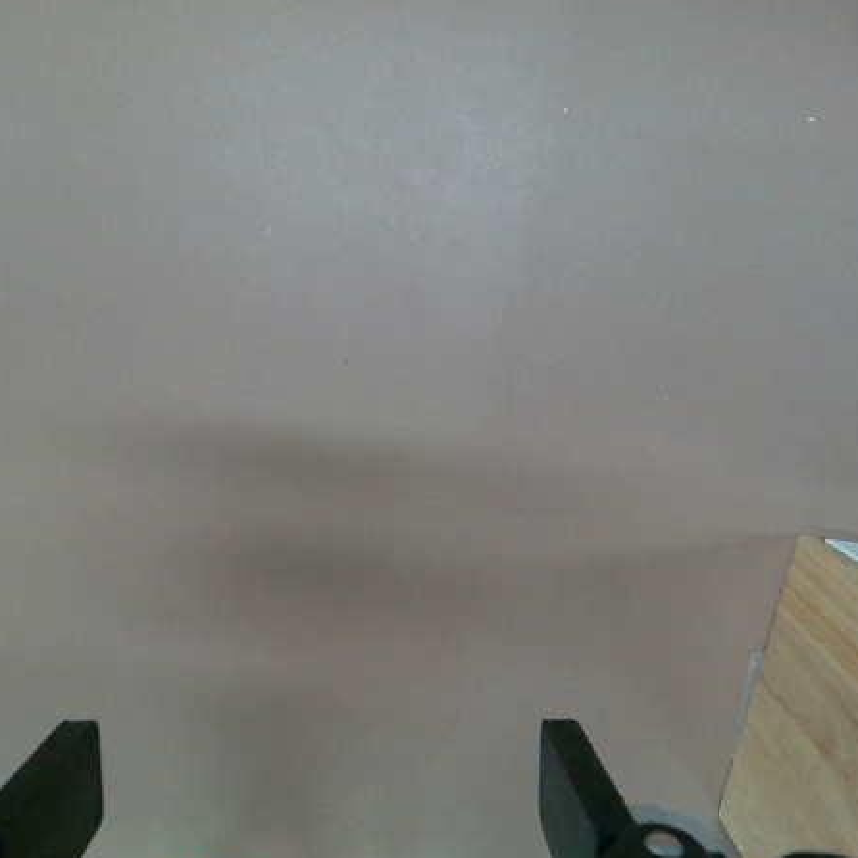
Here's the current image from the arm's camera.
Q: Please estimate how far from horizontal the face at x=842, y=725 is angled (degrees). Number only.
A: 89
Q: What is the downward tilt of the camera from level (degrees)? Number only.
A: 78
